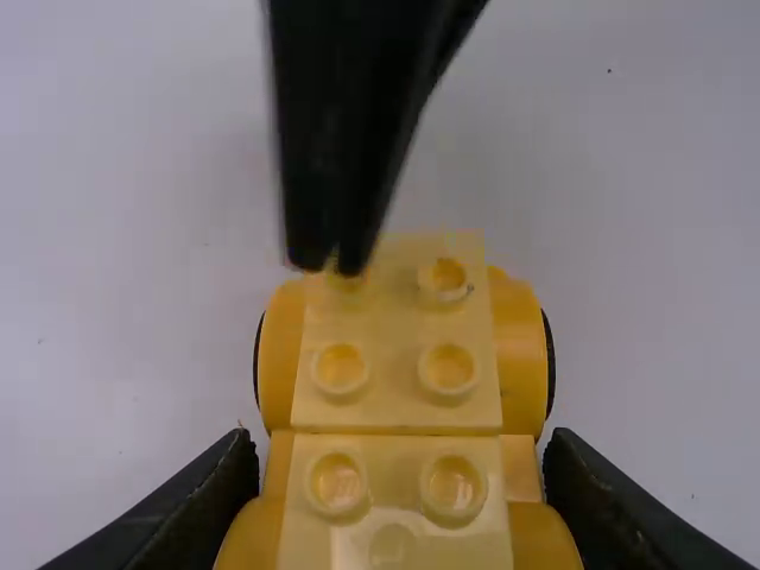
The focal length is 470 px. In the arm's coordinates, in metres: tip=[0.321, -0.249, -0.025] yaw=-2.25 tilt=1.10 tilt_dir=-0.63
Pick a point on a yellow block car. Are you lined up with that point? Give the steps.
Yellow block car: at (398, 398)
Where the gripper would land if it went straight down: (392, 457)
Gap right in the image ~ 0.004 m
Gap up in the image ~ -0.002 m
Image right, in the arm's axes = (cos(yaw), sin(yaw)) = (cos(-2.25), sin(-2.25)) = (-0.628, -0.778)
Image up, in the arm's axes = (-sin(yaw), cos(yaw)) = (0.778, -0.628)
Move = gap right * image right + gap up * image up = 0.004 * (-0.628, -0.778) + (-0.002) * (0.778, -0.628) = (-0.004, -0.002) m
Goal = tip + move = (0.321, -0.249) + (-0.004, -0.002) = (0.317, -0.251) m
Length of the move = sqrt((-0.004)**2 + (-0.002)**2) = 0.004 m
Lined up (within 0.02 m)? 0.004 < 0.02, so yes
